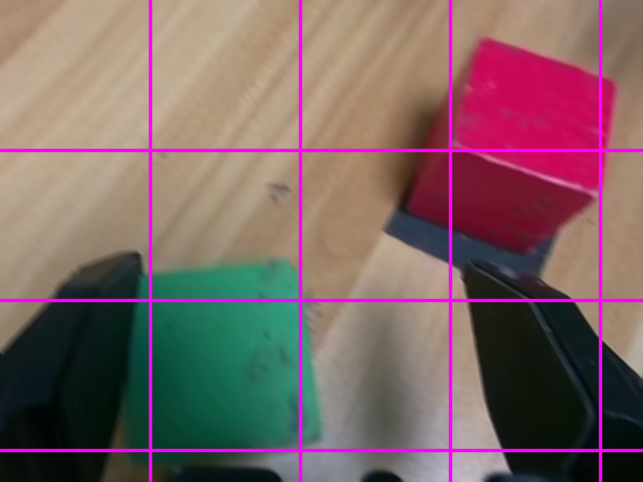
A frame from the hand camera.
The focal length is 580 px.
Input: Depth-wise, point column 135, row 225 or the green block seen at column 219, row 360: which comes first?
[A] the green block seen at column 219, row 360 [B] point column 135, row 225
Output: A
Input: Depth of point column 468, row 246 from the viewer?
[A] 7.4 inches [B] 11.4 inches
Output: A
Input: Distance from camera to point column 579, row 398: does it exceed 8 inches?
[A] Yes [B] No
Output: B
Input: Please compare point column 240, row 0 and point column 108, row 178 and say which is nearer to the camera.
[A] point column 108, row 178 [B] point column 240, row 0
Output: A
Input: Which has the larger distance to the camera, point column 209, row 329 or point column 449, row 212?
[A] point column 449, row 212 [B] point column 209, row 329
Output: A
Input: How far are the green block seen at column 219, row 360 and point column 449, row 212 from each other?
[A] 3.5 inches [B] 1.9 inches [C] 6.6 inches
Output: A
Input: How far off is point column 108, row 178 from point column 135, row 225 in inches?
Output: 0.7 inches.
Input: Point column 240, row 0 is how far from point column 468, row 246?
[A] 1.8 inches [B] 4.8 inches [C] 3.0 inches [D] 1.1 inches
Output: B
